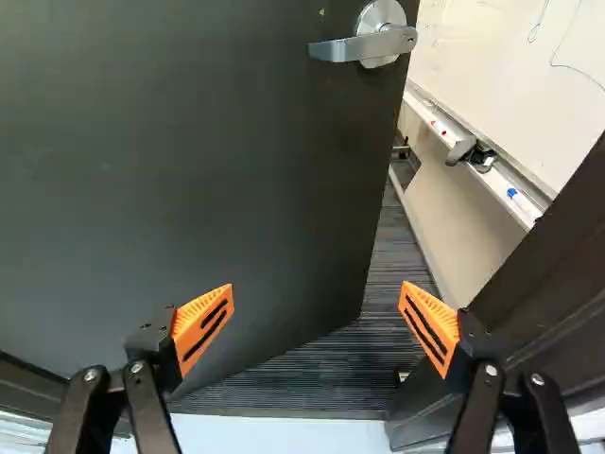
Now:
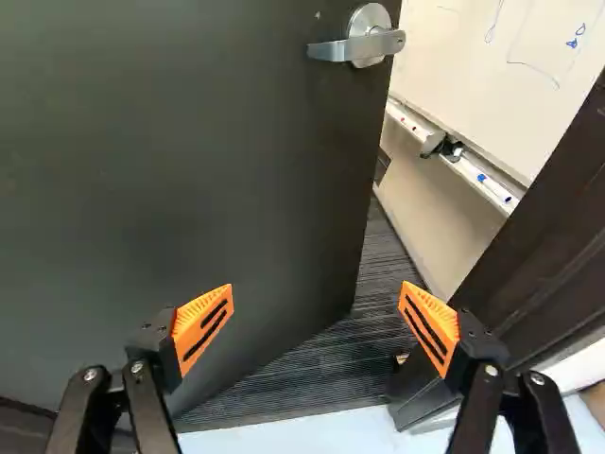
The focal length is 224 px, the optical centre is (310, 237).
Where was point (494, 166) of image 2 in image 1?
[528, 181]
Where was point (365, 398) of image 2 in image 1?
[363, 411]
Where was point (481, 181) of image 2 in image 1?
[511, 195]
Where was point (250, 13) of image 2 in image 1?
[249, 14]
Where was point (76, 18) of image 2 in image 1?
[78, 23]
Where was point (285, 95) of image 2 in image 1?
[288, 96]
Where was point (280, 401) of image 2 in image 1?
[278, 399]
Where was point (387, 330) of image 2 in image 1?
[394, 344]
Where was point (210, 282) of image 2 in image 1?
[215, 278]
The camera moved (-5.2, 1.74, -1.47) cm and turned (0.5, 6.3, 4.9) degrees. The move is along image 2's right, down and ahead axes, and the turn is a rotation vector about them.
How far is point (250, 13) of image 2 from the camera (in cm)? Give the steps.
Match in image 1: (249, 14)
Lens distortion: small
Corrected for the turn = (249, 14) rotated by (-0.5, -6.3, -4.9) degrees = (203, 16)
Parallax in x = 203 - 250 = -47 px
Pixels from centre = 203 - 310 = -107 px
Depth = (focal length * move right - pixels from centre * move ahead) / parallax = (224 * (-5.2) - (-107) * (-1.47)) / (-47) = (-1164.8 - 157.29) / (-47) = -1322.09 / (-47) = 28.1 cm
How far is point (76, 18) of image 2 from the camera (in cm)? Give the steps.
Match in image 1: (78, 23)
Lens distortion: too large to triangulate
Depth by eye: about 20.8 cm
